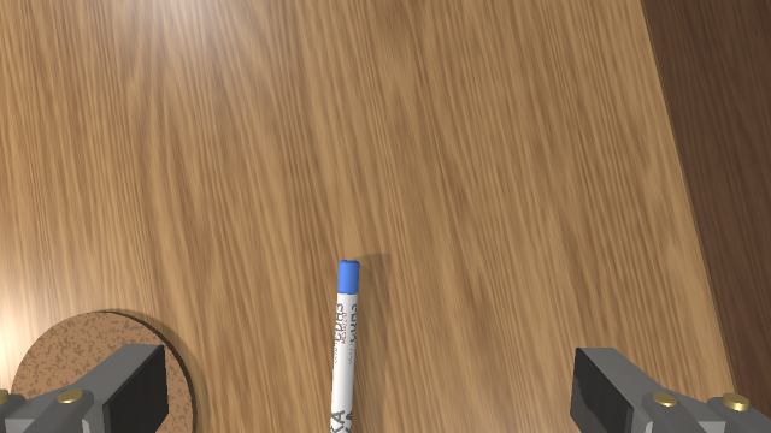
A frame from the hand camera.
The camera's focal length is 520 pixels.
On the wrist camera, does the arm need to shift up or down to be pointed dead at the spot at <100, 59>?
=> up
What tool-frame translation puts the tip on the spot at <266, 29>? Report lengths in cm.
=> 4.8 centimeters to the left / 11.0 centimeters up / 12.3 centimeters forward
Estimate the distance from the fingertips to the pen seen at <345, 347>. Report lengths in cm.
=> approximately 7.8 centimeters
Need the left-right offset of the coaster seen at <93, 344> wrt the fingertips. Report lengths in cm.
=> 13.0 centimeters to the left
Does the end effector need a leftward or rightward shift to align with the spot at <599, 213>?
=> right
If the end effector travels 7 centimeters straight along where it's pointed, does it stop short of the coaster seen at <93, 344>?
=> yes
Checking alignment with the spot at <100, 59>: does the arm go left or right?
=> left
